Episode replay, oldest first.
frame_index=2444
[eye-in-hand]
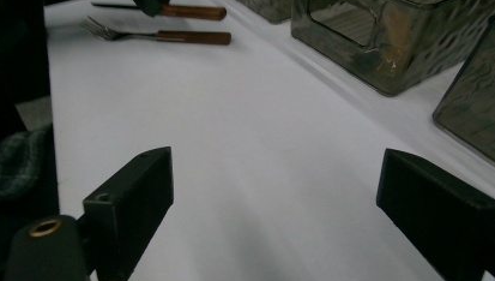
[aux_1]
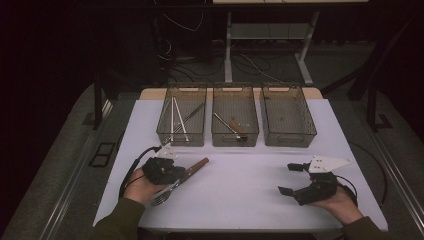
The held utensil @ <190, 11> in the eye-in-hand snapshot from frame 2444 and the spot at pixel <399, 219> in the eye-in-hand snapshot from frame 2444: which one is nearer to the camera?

The spot at pixel <399, 219> in the eye-in-hand snapshot from frame 2444

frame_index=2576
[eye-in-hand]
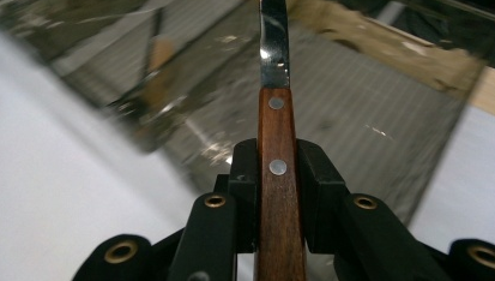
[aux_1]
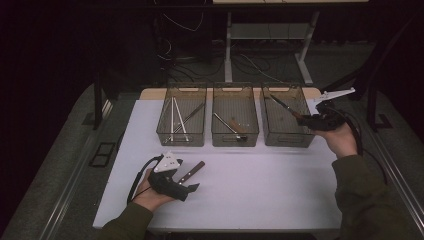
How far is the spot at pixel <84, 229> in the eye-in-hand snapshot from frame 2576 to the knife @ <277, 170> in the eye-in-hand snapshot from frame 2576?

20.1 centimeters

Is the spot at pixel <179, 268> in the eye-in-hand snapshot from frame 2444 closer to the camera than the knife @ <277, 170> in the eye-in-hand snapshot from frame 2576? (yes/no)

No

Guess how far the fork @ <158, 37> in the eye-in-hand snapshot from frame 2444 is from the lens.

33.1 centimeters

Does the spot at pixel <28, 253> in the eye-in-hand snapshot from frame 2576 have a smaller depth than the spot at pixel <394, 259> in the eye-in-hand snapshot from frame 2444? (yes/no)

No

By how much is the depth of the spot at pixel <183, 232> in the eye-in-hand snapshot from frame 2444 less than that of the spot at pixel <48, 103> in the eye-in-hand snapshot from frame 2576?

11.1 centimeters

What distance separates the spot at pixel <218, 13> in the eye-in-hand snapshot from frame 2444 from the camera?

26.8 centimeters

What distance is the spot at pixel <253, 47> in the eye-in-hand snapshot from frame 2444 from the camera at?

29.9 centimeters

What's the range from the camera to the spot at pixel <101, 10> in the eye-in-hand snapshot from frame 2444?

42.3 centimeters

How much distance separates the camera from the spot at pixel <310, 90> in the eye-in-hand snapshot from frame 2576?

27.2 centimeters

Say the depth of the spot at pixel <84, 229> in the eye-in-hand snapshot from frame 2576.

20.9 centimeters

